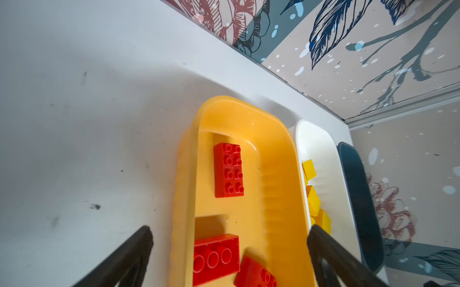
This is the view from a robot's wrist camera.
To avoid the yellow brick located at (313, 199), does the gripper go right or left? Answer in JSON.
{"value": "left"}
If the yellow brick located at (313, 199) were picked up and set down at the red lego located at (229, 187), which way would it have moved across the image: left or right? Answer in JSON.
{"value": "left"}
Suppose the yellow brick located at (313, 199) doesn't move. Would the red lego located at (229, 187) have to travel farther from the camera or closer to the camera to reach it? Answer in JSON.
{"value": "farther"}
